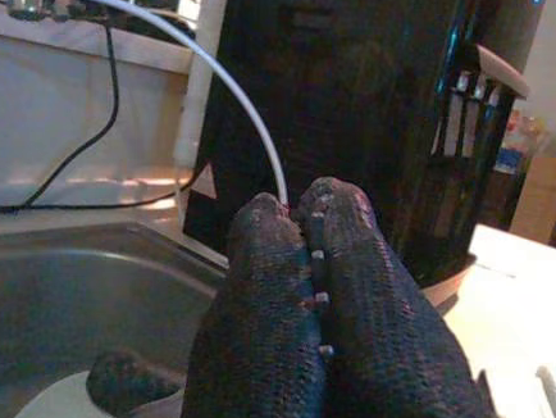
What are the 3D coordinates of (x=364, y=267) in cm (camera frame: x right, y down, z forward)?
(1.1, 0.8, 7.1)

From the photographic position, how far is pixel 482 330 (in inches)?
25.21

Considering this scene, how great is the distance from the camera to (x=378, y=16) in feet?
1.629

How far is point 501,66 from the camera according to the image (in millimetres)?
514

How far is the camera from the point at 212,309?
0.231ft

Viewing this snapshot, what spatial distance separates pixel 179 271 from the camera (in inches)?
22.31

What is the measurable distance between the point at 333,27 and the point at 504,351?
400 millimetres

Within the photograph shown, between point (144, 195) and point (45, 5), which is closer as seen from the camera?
point (45, 5)

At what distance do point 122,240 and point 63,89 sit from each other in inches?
7.61

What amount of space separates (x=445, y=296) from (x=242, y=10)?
0.412 metres

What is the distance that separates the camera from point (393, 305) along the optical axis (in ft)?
0.216

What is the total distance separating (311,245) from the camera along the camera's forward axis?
7.9 centimetres

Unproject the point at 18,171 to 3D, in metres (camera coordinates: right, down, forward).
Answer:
(-0.304, -0.044, 0.594)

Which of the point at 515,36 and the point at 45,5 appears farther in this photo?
the point at 515,36

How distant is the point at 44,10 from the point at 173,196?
0.446 m

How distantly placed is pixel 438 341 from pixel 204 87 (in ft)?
1.957

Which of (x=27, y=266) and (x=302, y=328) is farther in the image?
(x=27, y=266)

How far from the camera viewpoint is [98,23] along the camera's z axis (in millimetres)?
579

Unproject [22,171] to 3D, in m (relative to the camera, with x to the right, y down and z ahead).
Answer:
(-0.301, -0.044, 0.597)

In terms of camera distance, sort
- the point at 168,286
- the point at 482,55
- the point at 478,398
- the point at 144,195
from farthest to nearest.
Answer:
the point at 144,195, the point at 168,286, the point at 482,55, the point at 478,398

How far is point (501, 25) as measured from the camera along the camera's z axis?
0.528m

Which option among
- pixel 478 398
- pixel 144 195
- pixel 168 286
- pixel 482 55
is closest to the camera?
pixel 478 398

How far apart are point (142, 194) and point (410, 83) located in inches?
16.48
